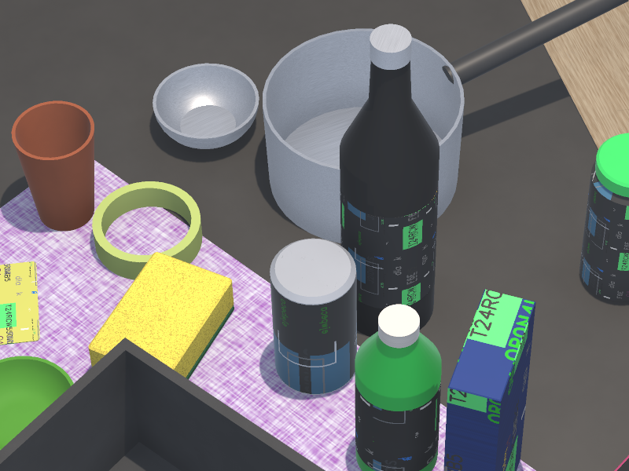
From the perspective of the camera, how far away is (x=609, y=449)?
5.127 ft

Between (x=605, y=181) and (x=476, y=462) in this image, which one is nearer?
(x=476, y=462)

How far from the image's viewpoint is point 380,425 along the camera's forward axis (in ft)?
4.88

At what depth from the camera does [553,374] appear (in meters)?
1.61

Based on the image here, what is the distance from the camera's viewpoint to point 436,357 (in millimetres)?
1471

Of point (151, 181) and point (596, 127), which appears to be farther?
point (596, 127)

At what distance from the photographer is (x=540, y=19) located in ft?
5.66

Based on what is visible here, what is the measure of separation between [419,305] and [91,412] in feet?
0.96

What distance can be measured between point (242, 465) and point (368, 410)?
0.10 metres

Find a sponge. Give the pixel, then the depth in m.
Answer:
[169,313], 1.609 m

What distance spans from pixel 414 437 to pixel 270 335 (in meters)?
0.20

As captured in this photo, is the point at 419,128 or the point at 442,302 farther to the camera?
the point at 442,302

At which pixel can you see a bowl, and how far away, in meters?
(206, 105), 1.815 meters

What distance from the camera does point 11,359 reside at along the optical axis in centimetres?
159.7

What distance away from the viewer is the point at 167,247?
170.7 cm

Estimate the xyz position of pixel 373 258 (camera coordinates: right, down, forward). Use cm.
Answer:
(4.6, 1.8, 156.5)

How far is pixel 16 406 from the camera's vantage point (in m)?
1.59

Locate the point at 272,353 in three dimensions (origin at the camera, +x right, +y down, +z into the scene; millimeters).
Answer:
(-34, 96, 1630)

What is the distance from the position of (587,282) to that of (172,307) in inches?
13.51
